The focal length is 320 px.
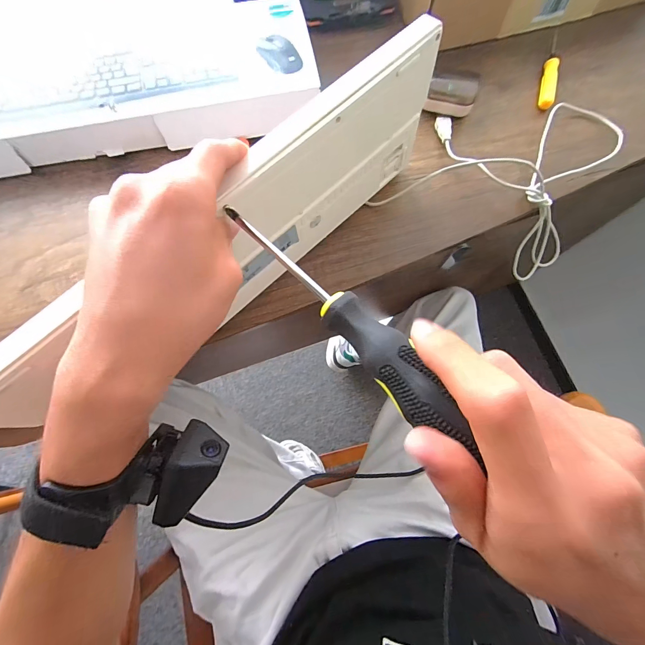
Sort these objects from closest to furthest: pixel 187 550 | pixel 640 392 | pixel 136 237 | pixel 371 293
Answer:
pixel 136 237 → pixel 187 550 → pixel 371 293 → pixel 640 392

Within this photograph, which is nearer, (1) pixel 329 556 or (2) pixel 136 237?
(2) pixel 136 237

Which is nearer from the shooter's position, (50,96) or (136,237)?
(136,237)

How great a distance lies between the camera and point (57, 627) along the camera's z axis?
0.183 metres

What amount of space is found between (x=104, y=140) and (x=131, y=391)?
0.361m

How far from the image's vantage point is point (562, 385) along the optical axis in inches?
43.46

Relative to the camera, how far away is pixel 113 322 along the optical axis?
0.141 metres

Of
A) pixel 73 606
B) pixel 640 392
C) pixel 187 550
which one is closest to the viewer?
pixel 73 606

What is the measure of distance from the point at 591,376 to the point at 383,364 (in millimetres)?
1209

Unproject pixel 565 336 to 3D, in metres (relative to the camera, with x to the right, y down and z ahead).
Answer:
(0.797, 0.047, 1.053)

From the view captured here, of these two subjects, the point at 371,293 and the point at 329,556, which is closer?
the point at 329,556

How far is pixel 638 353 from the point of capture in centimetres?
87.1

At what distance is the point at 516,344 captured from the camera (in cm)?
121.9

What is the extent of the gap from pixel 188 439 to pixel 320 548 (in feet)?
0.870

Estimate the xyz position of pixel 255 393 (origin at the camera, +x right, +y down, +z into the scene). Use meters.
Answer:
(-0.210, 0.223, 1.005)

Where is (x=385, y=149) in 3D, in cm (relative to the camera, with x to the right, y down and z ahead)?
(5.7, -15.8, 29.3)

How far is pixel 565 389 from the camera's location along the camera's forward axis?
1.113 m

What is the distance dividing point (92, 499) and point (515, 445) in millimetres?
188

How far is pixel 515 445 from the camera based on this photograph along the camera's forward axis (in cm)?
9.9

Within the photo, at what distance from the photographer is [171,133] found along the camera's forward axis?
0.365 metres

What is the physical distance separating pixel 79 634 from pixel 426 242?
0.405m

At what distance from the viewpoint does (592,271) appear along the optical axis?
95.2 centimetres

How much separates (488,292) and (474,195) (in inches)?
39.43
